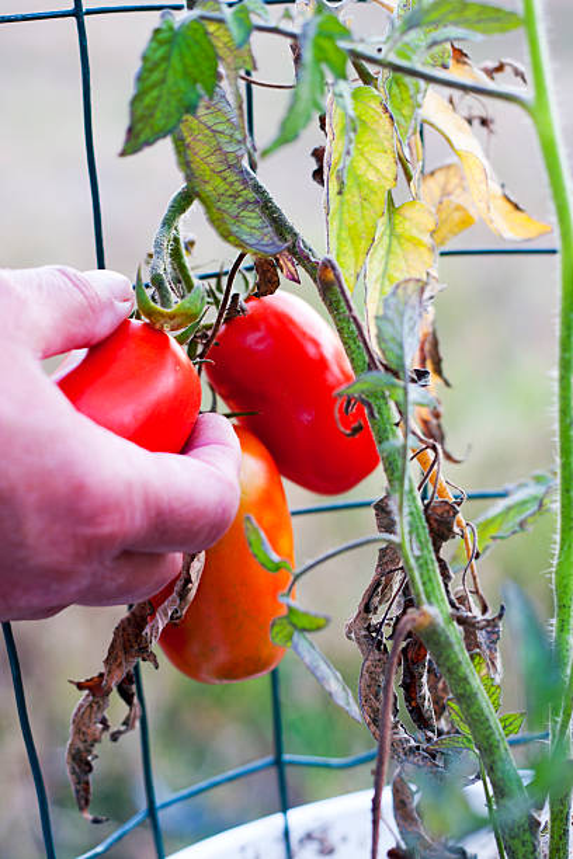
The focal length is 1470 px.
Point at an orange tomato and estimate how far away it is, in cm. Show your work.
Location: (238, 584)
Edge pixels: (209, 682), (271, 458)
Size in pixels = √((271 - 209)² + (682 - 458)²) = 232 px
Physical size ≈ 7.8 cm
Depth = focal length · physical size / size in pixels = 1470 · 7.8 / 232 = 49.4 cm
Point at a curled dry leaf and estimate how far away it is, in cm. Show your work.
Location: (122, 680)
Edge pixels: (77, 806), (187, 556)
Size in pixels = √((187 - 77)² + (806 - 556)²) = 273 px
Physical size ≈ 8.7 cm
Depth = focal length · physical size / size in pixels = 1470 · 8.7 / 273 = 46.8 cm
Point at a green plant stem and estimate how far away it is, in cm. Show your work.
Location: (420, 559)
Edge pixels: (257, 183), (532, 856)
Size in pixels = √((532 - 257)² + (856 - 183)²) = 727 px
Physical size ≈ 20.2 cm
Depth = focal length · physical size / size in pixels = 1470 · 20.2 / 727 = 40.8 cm
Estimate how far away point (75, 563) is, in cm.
38.7
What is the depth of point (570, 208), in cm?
37.4
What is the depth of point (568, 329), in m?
0.382
